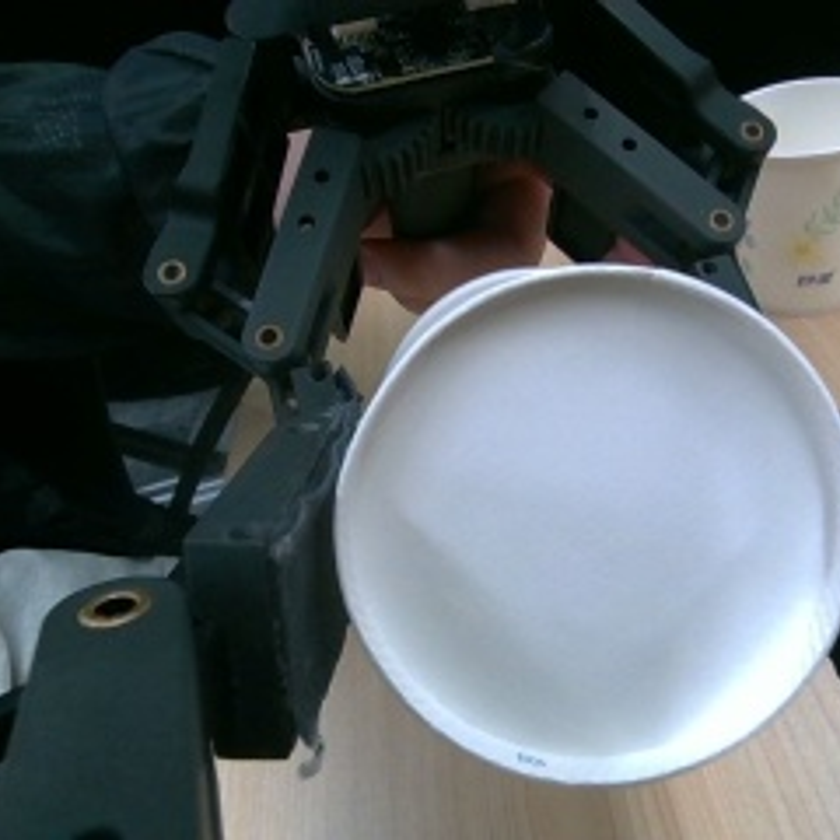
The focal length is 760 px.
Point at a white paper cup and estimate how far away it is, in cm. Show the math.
Location: (600, 484)
Edges: (598, 267), (598, 782)
Size in the image = 782 - 267 = 515 px
Physical size ≈ 5.3 cm
Distance = focal length * physical size / size in the image = 760 * 5.3 / 515 = 7.8 cm
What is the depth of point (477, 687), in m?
0.081
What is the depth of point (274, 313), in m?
0.136
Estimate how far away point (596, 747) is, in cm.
8.1
